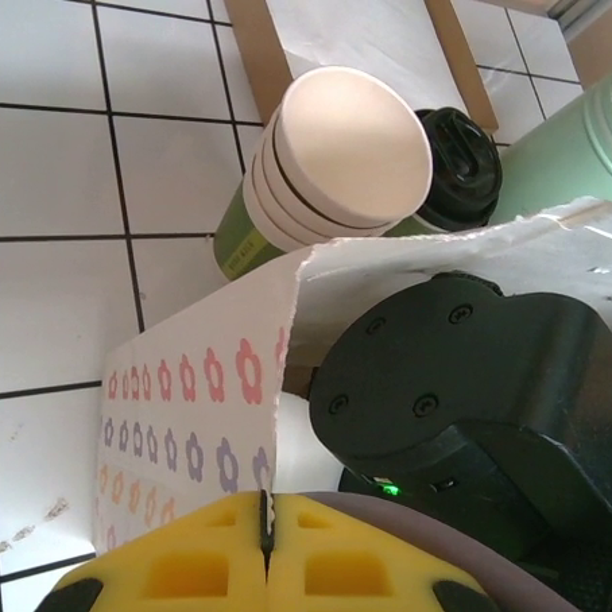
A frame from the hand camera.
The top cup has a width of nine centimetres.
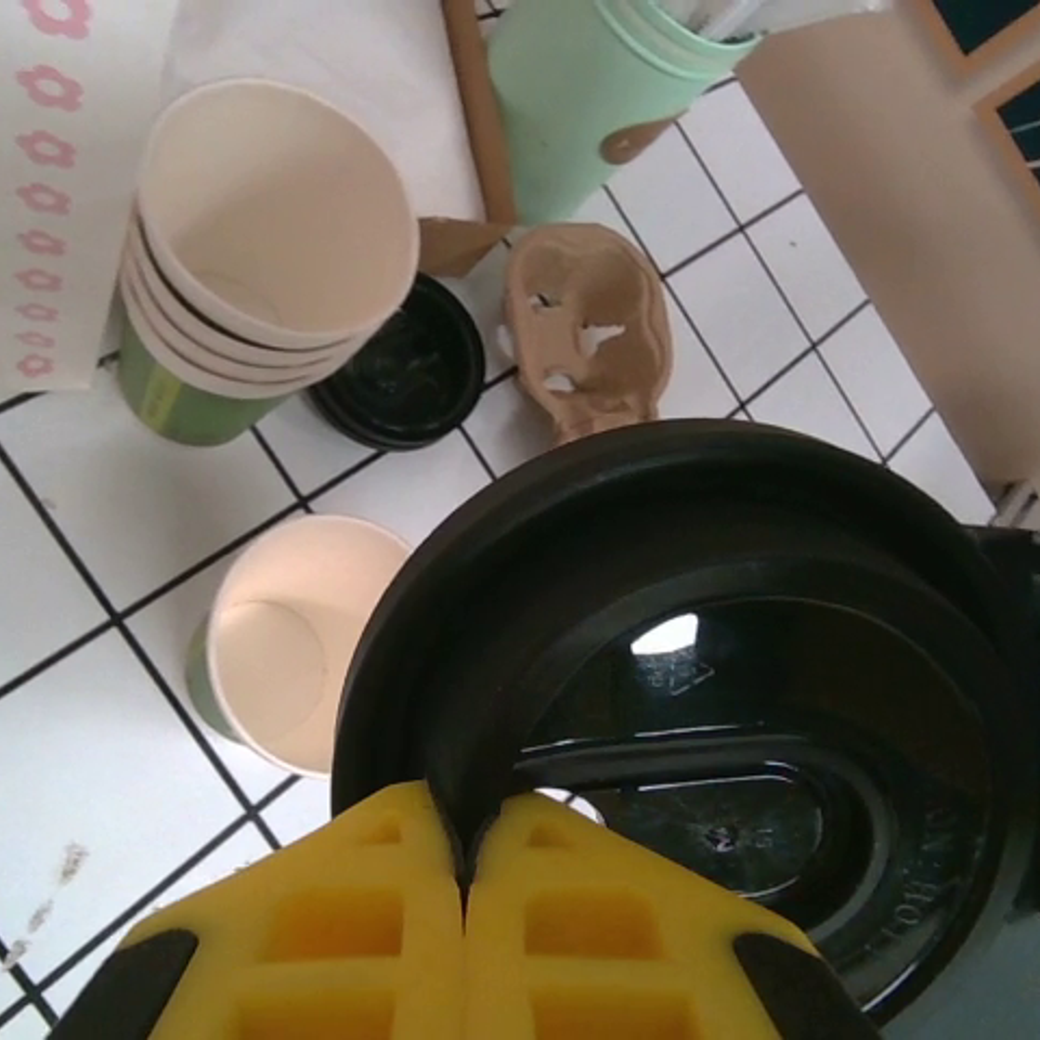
The cup at (280,226) has a width of nine centimetres.
